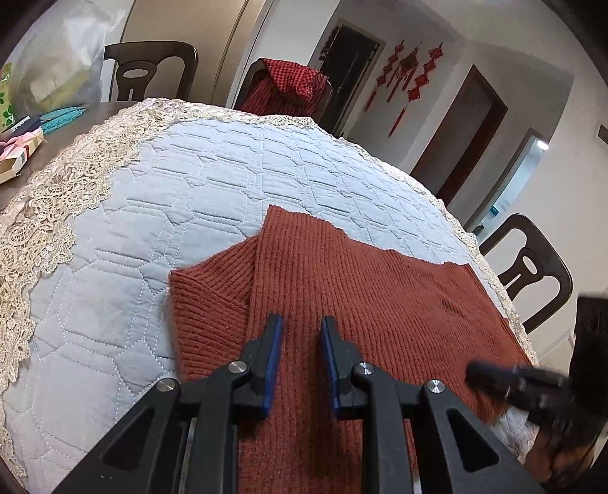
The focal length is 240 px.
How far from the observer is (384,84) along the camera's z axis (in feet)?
8.381

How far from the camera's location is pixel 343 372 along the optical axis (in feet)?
0.248

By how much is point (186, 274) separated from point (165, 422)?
0.293 ft

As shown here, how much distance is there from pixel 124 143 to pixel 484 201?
3276mm

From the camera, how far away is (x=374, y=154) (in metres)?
2.695

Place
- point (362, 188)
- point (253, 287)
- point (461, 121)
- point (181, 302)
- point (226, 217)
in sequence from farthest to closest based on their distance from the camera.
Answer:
point (461, 121) → point (362, 188) → point (226, 217) → point (253, 287) → point (181, 302)

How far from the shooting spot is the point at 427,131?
1.994 metres

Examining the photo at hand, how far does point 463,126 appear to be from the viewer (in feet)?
7.627

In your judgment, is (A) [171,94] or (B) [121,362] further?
(A) [171,94]

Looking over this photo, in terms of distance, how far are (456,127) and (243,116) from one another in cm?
322.1

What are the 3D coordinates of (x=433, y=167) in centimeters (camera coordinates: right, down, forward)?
(179.0, -112.2, 282.0)

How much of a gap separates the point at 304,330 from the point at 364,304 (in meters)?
0.053

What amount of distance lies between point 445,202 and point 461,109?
4.435ft

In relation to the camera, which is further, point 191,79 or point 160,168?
point 191,79

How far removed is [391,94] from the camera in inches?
95.26

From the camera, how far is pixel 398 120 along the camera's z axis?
7.613ft

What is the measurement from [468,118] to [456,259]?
322.1cm

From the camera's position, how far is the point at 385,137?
8.239 feet

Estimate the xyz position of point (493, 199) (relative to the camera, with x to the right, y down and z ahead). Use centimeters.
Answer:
(237.0, -63.7, 222.7)

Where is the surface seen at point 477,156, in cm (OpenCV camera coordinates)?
(218.8, -117.8, 224.9)

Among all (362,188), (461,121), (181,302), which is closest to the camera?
(181,302)

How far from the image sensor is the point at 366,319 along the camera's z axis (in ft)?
0.476

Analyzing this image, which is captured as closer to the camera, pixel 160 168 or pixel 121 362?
pixel 121 362
